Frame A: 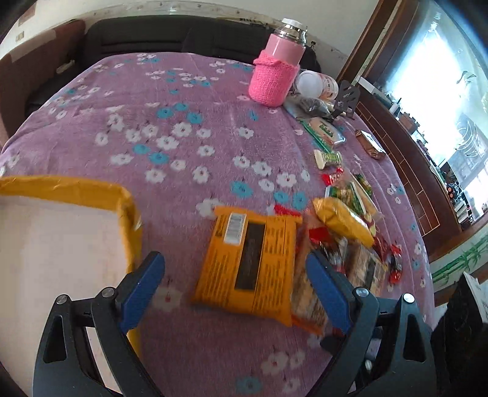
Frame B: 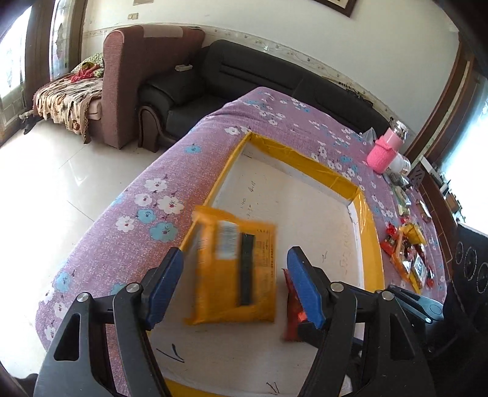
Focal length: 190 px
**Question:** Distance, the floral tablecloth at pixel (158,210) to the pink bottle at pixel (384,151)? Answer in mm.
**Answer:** 599

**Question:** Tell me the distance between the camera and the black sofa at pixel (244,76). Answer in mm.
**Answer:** 1259

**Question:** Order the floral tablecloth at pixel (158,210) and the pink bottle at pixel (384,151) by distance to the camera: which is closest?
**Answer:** floral tablecloth

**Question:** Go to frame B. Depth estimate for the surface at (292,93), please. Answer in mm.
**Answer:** 1261

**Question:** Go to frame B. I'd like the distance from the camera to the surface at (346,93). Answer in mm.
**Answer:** 1181

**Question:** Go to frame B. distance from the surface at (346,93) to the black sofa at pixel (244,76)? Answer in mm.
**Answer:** 865

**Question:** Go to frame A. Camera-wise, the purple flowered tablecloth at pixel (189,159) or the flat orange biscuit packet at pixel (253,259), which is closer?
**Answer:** flat orange biscuit packet

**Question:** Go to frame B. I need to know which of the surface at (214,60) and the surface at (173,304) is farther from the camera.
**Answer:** surface at (214,60)

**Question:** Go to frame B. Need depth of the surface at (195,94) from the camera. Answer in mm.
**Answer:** 1190

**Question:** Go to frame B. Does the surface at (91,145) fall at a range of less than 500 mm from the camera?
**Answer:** Nope

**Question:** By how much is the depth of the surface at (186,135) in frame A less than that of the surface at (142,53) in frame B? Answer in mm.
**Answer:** 553

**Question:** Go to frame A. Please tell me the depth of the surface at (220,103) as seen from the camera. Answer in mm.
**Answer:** 267

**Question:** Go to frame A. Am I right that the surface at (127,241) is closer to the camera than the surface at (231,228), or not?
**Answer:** Yep

